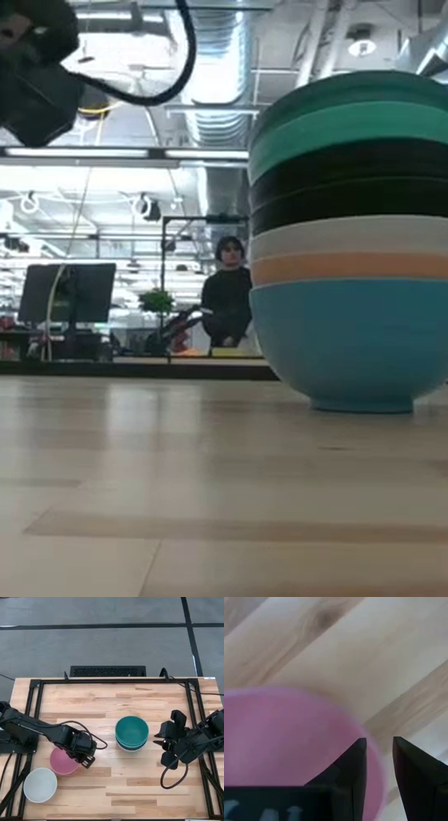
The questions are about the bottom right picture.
Question: Looking down the gripper's axis, how far ahead of the tips is the pink bowl at x=253, y=746?
A) 67 millimetres
B) 34 millimetres
Answer: A) 67 millimetres

Question: The gripper must shift which way to line up with the pink bowl at x=253, y=746, left or right?
A) left
B) right
Answer: A) left

Question: need the TCP aimed at the pink bowl at x=253, y=746, camera frame up or down?
A) up
B) down
Answer: B) down

